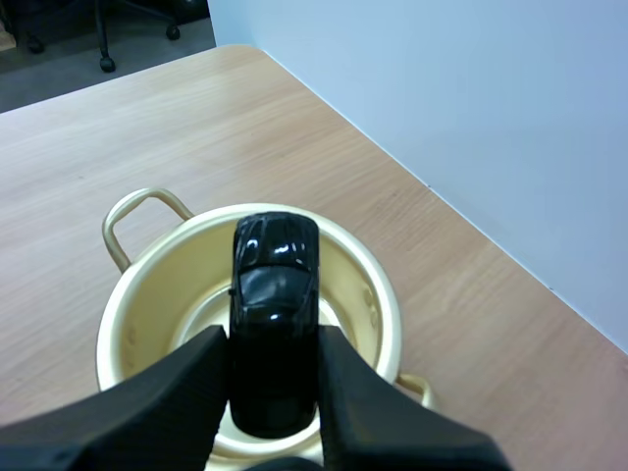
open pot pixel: (361, 287)
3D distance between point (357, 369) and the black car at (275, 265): 0.043 metres
